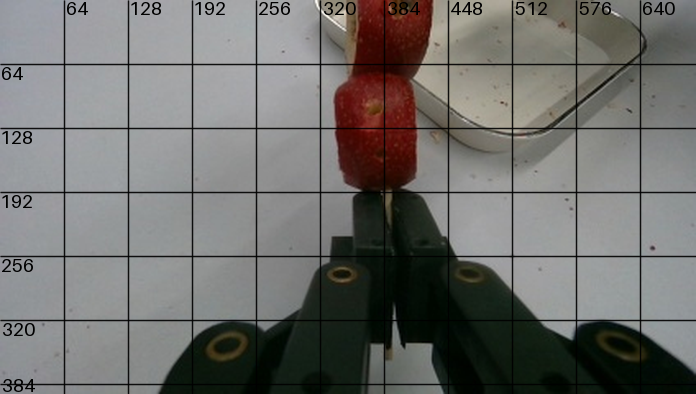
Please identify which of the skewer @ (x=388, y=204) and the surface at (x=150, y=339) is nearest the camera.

the skewer @ (x=388, y=204)

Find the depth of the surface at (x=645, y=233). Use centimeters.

around 14.9 centimeters

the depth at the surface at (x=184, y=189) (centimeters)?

around 14.5 centimeters

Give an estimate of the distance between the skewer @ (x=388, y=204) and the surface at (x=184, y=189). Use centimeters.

around 9.5 centimeters

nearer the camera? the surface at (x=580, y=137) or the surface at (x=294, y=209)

the surface at (x=294, y=209)

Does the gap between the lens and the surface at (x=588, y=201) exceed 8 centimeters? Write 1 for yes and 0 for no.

1

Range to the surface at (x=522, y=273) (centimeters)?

around 13.5 centimeters

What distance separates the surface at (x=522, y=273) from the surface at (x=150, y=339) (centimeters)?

around 13.3 centimeters

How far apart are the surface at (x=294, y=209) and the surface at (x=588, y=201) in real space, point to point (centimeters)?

around 12.9 centimeters

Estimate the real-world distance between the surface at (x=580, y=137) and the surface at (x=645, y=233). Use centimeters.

around 5.5 centimeters

